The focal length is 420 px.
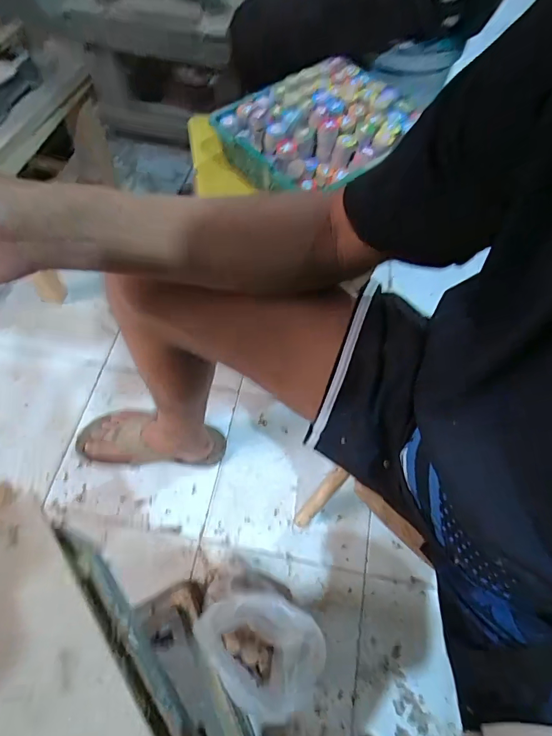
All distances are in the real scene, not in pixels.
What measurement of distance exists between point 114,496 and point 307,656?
0.43m

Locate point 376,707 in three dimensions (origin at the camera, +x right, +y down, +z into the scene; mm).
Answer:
(156, 529, 660)

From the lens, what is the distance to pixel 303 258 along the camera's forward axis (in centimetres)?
36.4

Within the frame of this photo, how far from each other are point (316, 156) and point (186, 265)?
0.43 meters

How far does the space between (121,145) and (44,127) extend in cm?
49.9

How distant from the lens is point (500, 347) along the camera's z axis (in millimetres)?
272

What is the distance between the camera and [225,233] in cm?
32.6

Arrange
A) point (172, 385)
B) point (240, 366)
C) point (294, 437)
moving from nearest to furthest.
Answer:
1. point (240, 366)
2. point (172, 385)
3. point (294, 437)

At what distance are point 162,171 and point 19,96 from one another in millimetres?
447

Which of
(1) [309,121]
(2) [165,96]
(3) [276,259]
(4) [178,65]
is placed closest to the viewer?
(3) [276,259]

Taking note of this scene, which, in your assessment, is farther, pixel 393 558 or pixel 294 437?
pixel 294 437

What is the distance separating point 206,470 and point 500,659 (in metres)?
0.56

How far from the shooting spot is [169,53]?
3.695 feet

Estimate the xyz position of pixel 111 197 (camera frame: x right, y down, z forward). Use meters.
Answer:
(-0.109, -0.113, 0.282)

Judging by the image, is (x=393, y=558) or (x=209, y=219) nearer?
(x=209, y=219)

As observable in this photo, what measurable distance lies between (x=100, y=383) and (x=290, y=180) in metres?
0.58

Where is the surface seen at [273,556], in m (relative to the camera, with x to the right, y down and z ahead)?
(-0.004, 0.336, 0.755)

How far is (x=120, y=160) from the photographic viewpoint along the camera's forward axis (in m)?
1.26

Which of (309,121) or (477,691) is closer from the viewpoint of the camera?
(477,691)

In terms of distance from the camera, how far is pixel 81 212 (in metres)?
0.27

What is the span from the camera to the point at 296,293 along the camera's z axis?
38.6cm

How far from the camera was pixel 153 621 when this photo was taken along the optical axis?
0.65 m

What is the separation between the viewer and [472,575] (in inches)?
13.65
